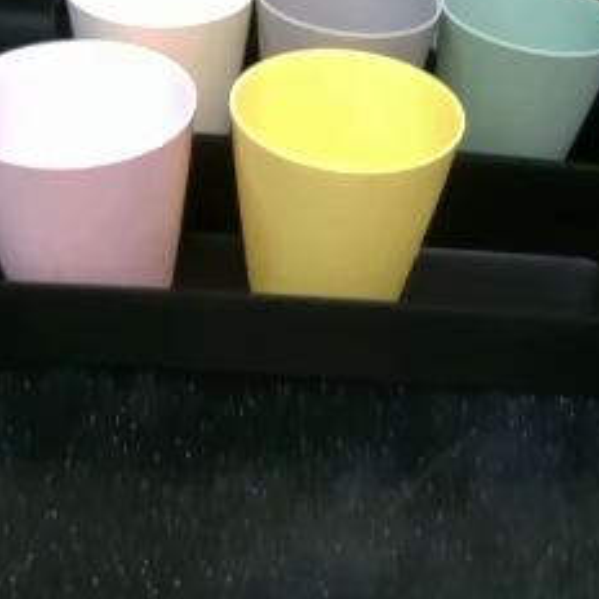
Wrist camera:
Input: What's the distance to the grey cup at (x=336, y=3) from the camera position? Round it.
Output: roughly 37 cm
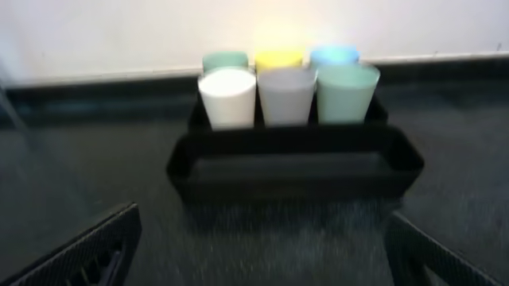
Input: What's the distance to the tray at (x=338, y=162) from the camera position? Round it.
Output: roughly 32 cm
